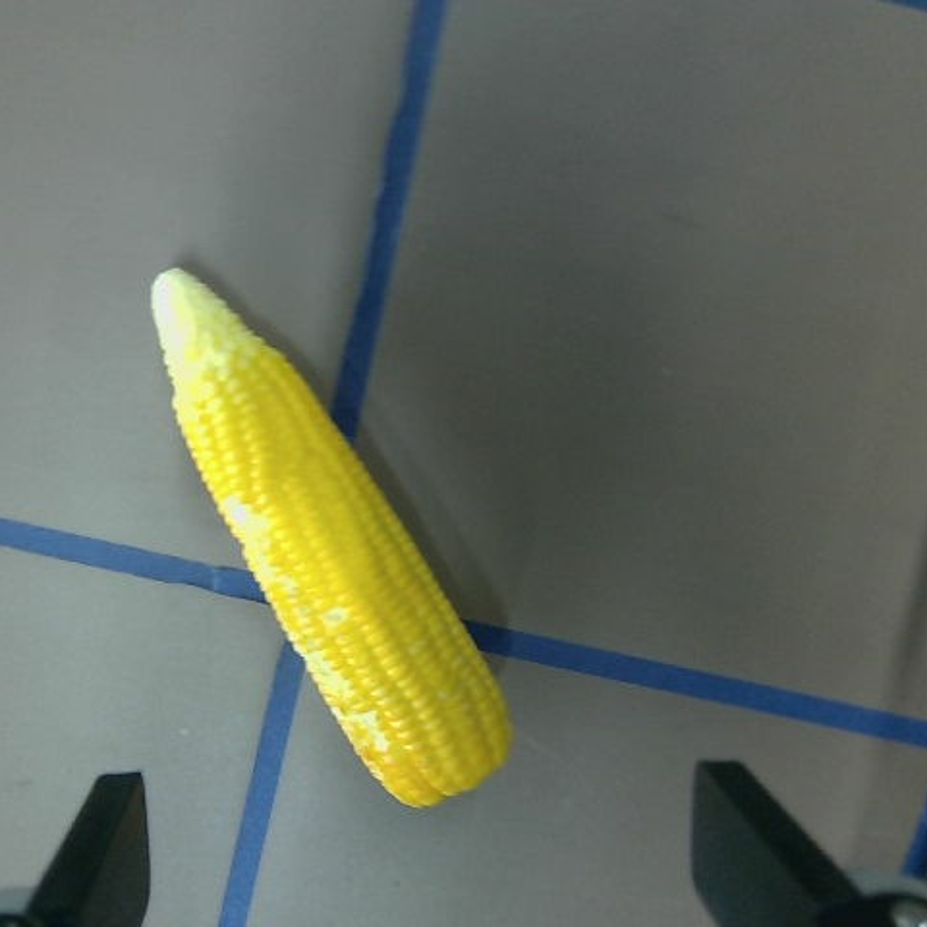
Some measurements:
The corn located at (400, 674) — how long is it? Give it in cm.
18.5cm

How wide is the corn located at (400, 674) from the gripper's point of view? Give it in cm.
4.6cm

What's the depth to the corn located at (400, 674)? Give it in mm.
269mm

